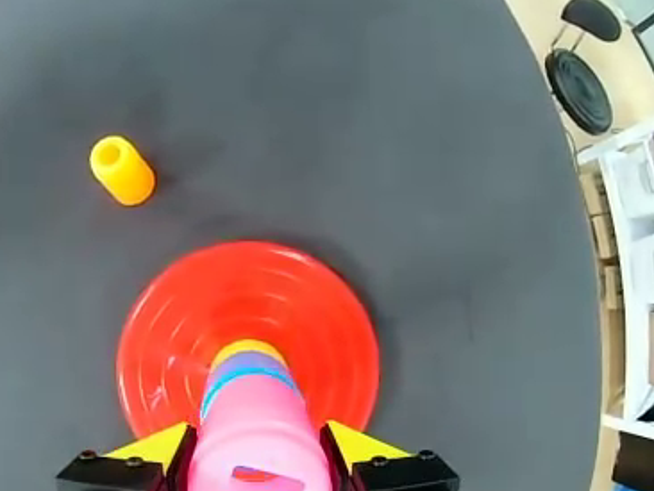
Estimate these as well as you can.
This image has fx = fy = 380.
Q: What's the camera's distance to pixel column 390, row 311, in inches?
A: 10.3 in
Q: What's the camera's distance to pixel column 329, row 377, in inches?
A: 8.7 in
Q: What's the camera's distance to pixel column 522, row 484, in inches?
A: 10.3 in
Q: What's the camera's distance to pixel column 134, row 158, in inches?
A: 8.0 in
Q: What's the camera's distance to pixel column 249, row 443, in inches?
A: 3.2 in
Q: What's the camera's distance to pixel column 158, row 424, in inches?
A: 7.6 in
